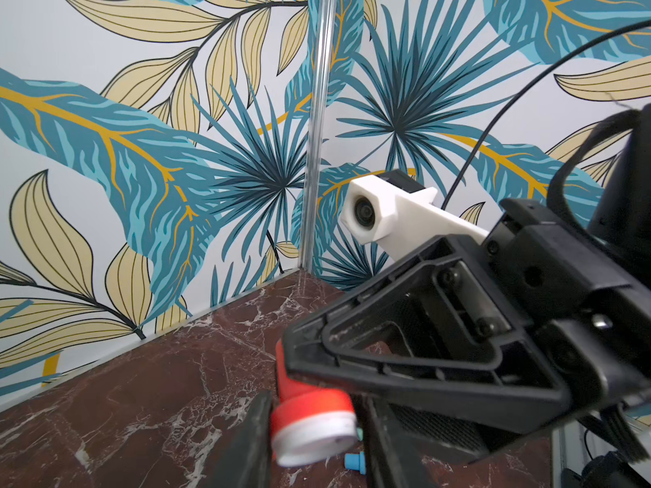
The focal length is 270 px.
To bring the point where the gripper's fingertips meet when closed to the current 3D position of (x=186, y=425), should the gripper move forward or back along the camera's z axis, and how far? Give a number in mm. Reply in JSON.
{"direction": "forward", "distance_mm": 345}

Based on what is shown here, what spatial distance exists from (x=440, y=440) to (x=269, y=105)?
0.757 metres

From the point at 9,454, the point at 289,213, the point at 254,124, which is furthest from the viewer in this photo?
the point at 289,213

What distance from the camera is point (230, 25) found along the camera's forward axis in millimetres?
572

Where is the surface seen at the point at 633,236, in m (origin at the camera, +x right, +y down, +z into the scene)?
(0.136, -0.003, 0.125)

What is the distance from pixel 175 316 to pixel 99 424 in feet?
0.855

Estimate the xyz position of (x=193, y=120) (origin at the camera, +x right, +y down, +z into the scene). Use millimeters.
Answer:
(-281, -244, 568)

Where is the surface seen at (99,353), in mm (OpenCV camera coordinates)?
(-460, 208, 542)

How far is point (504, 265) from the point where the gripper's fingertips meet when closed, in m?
0.081

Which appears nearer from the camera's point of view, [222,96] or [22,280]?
[22,280]

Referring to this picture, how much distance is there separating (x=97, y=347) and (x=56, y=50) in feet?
1.602

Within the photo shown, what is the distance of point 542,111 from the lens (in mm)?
535

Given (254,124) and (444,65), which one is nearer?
(444,65)

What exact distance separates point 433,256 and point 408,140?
65.7 cm

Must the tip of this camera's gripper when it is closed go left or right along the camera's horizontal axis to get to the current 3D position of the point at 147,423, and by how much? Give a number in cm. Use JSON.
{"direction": "left", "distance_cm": 28.3}

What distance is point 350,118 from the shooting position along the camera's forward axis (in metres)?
0.787

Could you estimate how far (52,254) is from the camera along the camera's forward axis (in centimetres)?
44.4

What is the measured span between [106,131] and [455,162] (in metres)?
0.705

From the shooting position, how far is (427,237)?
15.3cm

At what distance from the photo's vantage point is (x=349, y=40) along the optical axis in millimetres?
738

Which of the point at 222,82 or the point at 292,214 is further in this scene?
the point at 292,214

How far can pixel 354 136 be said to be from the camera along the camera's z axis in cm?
79.0

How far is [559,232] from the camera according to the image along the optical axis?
3.81 inches

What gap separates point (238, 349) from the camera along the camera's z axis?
23.51 inches

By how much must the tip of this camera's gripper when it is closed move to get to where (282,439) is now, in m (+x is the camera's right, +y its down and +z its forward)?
(-0.009, 0.001, -0.020)

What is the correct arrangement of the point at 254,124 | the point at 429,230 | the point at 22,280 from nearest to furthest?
the point at 429,230 < the point at 22,280 < the point at 254,124

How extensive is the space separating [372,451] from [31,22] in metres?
0.605
